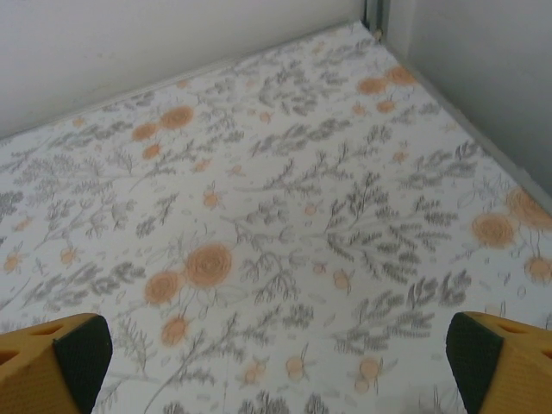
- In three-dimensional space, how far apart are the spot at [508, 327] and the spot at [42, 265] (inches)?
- 13.9 in
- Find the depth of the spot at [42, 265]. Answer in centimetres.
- 30.8 cm
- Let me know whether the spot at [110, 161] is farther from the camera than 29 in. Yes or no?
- no
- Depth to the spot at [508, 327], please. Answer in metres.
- 0.080 m
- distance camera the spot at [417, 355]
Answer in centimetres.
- 21.7 cm
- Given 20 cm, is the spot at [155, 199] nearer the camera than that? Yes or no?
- no
